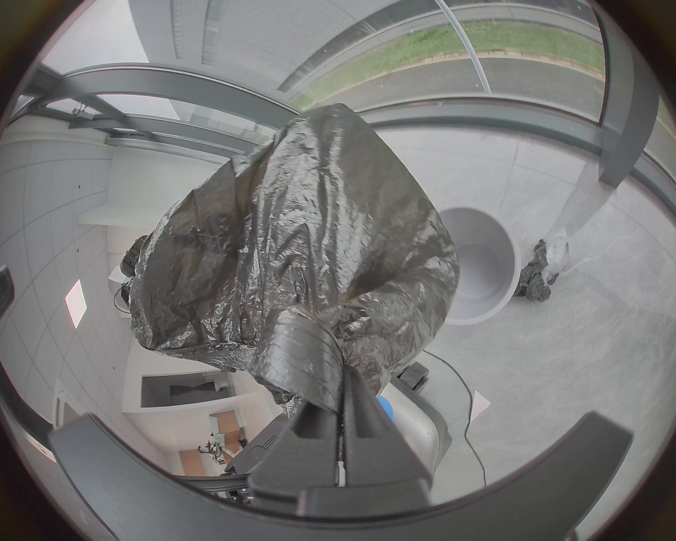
Depth of the surface at (492, 199) from the viewer? Use meters. 0.399
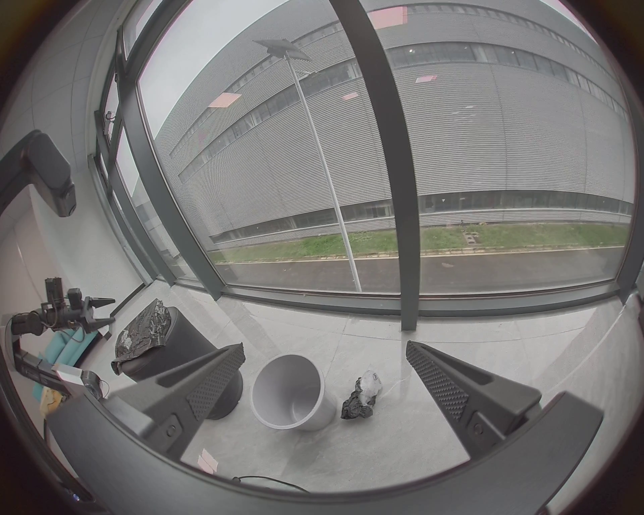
Depth of the surface at (237, 113) from the viewer? Use meters. 0.527
